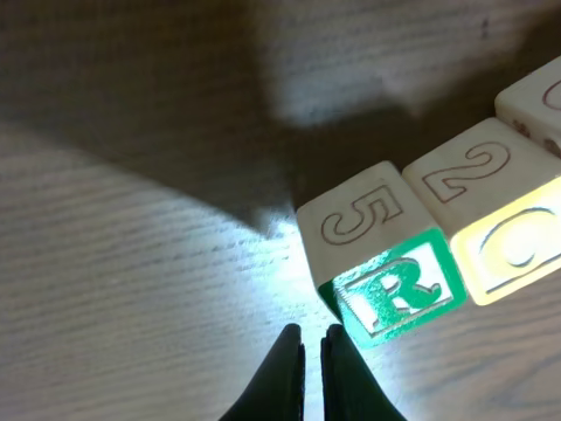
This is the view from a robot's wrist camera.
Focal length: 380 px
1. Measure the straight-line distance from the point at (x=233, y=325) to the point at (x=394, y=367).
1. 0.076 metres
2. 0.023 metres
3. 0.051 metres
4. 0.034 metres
1
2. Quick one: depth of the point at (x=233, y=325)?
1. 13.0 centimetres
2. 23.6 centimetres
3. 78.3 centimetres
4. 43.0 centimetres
1
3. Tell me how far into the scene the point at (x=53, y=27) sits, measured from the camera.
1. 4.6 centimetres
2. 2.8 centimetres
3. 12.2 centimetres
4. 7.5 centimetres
4
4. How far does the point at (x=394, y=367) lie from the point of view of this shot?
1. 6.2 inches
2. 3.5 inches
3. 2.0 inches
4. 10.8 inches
1
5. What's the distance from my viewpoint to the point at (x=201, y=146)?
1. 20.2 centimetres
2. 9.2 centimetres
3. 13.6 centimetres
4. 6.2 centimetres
2
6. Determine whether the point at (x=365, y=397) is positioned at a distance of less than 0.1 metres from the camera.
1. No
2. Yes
2
